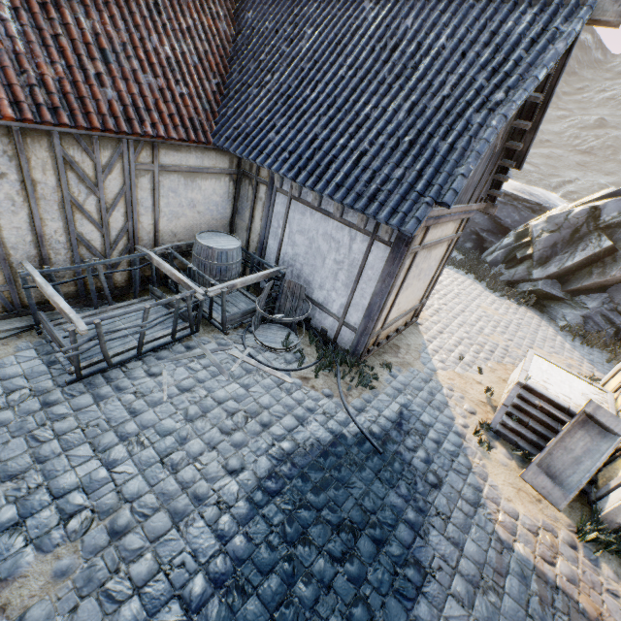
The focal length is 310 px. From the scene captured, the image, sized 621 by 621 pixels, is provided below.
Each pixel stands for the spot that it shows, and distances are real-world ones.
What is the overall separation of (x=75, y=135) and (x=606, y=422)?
9.27 meters

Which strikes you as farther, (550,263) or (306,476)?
(550,263)

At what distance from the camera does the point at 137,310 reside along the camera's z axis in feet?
14.5

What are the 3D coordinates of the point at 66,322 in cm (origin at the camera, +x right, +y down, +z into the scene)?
(-397, 20, 505)

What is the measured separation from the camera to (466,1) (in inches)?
187

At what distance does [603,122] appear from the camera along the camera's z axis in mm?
52469

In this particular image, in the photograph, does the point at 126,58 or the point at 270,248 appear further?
the point at 270,248

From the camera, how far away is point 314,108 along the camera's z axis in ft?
16.9

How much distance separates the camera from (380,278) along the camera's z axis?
532 centimetres

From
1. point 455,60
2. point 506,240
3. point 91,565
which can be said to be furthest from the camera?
point 506,240

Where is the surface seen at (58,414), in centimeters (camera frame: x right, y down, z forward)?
(-320, 132, 394)

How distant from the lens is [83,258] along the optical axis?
17.5 ft

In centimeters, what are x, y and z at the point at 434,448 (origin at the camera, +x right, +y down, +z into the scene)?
(197, 221, 495)

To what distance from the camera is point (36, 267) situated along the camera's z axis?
490cm

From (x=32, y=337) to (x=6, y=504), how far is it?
264 centimetres

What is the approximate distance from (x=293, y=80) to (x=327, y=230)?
274 cm

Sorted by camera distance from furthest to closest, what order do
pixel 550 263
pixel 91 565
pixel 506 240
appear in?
pixel 506 240, pixel 550 263, pixel 91 565

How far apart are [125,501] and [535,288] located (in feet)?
43.1

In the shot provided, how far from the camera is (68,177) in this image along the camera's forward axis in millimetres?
4609

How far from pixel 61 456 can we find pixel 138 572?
160cm

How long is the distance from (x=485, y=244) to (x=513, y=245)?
2.13 m

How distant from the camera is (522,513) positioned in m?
4.39
